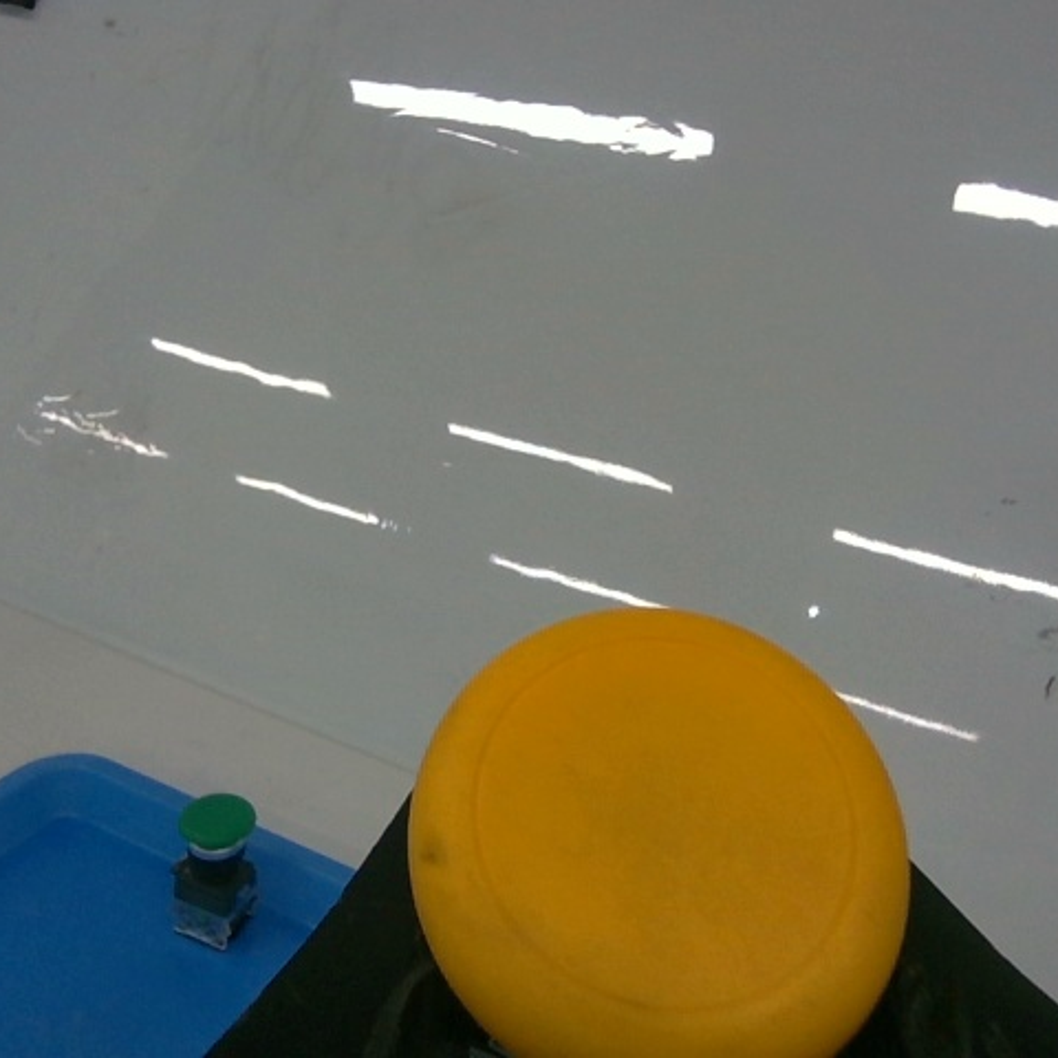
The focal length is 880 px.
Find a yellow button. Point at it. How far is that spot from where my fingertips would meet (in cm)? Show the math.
Where the fingertips would meet: at (612, 740), depth ≈ 10.1 cm
Yellow button: at (662, 860), depth ≈ 6.2 cm
Forward = object depth - fingertip depth = 6.2 - 10.1 = -3.9 cm
Right of the fingertips ≈ 0.0 cm
Down from the fingertips ≈ 0.0 cm
Total distance = √(forward² + right² + down²) = √((-3.9)² + 0.0² + 0.0²) = 3.9 cm
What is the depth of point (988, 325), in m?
0.575
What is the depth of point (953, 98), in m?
0.590
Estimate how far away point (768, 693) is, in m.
0.070
